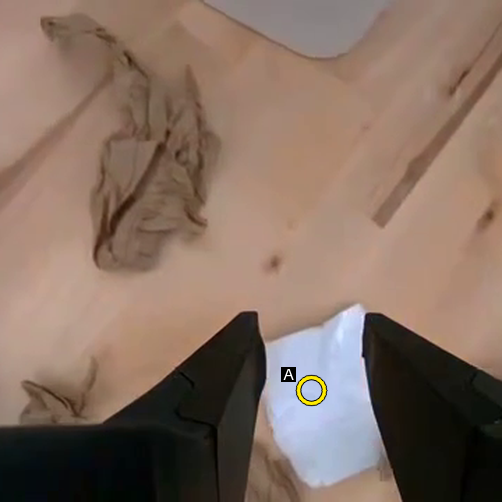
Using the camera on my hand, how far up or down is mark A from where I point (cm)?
9.8 cm down

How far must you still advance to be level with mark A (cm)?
11.0 cm

